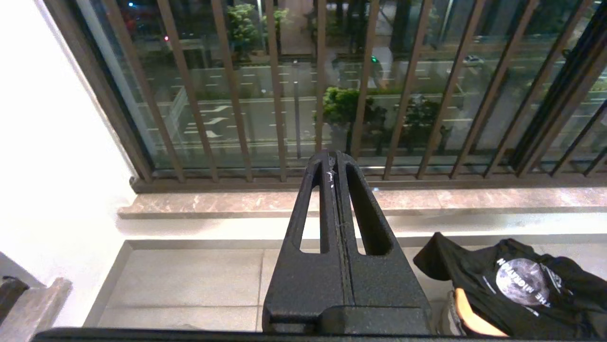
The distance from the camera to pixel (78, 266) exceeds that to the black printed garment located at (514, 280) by 0.162 m.
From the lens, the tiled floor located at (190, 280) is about 1.205 m away.
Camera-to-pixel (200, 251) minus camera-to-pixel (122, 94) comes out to 0.331 m.
